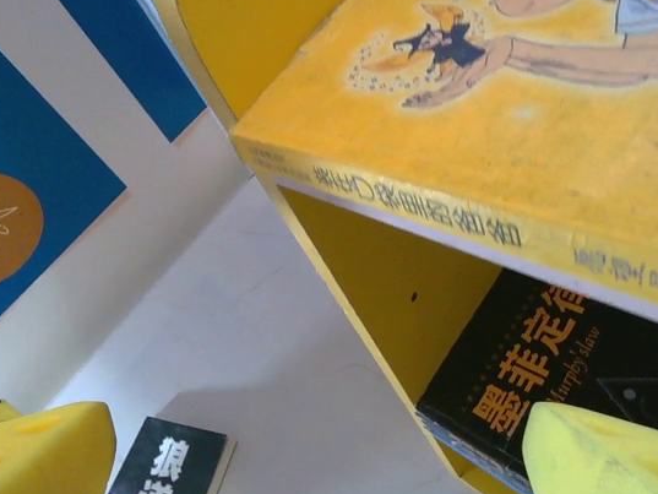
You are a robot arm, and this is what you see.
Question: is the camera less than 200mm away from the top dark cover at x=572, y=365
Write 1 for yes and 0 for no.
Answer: 0

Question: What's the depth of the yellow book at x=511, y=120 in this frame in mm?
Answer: 109

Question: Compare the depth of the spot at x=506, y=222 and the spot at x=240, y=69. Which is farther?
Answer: spot at x=240, y=69

